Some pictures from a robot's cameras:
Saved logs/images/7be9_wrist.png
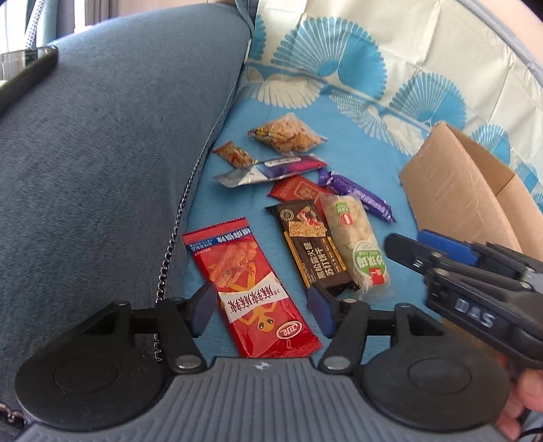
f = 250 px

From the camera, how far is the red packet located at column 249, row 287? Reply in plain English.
It's 20.3 cm away.
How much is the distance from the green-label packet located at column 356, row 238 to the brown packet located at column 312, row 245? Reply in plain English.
They're about 4.6 cm apart.
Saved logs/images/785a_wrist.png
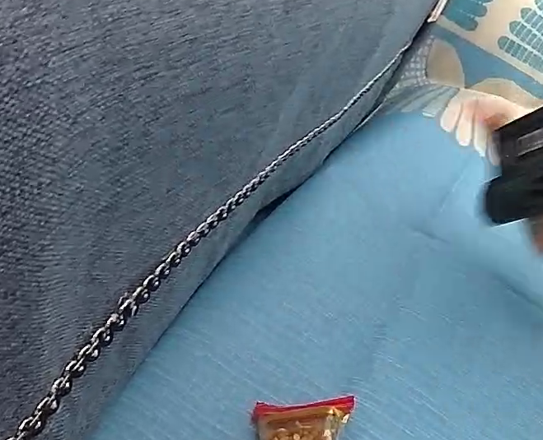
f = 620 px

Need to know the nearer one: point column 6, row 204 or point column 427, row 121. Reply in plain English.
Point column 6, row 204 is nearer the lens.
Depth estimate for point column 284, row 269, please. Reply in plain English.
I'd say 24.3 cm.
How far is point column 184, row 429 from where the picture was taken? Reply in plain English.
It's about 17.2 cm away.
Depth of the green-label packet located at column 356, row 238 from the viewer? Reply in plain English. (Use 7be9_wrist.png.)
Roughly 23.5 cm.
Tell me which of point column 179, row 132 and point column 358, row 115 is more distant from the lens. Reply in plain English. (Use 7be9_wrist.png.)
Probably point column 358, row 115.
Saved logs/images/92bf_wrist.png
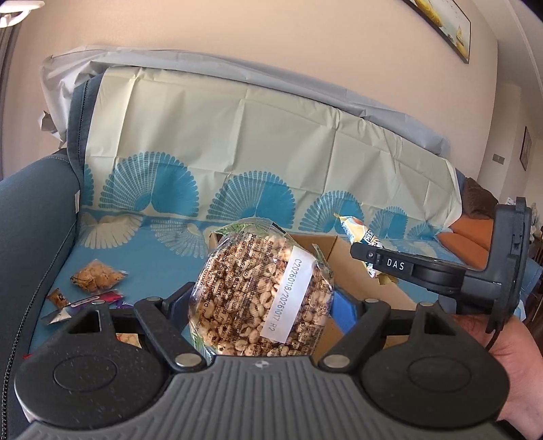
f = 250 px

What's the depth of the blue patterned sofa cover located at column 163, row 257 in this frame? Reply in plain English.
About 51.9 cm from the camera.
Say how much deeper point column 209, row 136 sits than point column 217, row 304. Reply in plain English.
by 50.1 cm
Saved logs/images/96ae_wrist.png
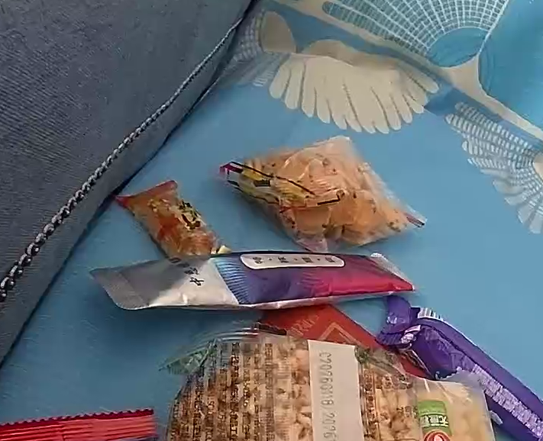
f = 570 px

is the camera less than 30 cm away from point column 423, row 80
nope
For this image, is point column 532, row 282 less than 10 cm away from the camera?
nope
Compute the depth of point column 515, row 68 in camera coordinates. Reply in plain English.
The depth is 48.0 cm.
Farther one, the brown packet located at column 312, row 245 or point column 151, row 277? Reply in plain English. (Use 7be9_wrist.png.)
The brown packet located at column 312, row 245 is further.
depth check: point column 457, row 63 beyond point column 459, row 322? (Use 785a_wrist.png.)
yep
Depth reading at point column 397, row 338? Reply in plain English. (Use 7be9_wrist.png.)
6.8 cm, roughly.
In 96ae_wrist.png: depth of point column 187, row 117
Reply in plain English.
The depth is 35.5 cm.
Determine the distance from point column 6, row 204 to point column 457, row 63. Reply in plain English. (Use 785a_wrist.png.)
~45.0 cm
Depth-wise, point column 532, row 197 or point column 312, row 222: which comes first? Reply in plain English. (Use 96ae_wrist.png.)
Point column 312, row 222, by the look of it.
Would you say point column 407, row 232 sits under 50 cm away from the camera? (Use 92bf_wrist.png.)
nope
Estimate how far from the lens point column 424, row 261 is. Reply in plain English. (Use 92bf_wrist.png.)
16.0 cm or so.
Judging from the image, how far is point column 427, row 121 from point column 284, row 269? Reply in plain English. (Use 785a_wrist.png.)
Somewhere around 19.1 cm.
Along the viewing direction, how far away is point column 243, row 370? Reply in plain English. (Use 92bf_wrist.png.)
Roughly 5.8 cm.
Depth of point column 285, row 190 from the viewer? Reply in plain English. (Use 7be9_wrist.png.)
Estimated at 28.6 cm.
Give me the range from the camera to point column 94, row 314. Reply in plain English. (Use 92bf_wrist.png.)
It's roughly 7.9 cm from the lens.
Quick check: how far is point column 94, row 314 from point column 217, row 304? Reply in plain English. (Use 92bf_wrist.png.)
I get 6.2 cm.
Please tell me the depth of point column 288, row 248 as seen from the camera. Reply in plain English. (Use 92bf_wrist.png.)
It's 13.8 cm away.
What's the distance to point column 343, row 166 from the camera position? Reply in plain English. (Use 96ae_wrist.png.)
Approximately 29.8 cm.
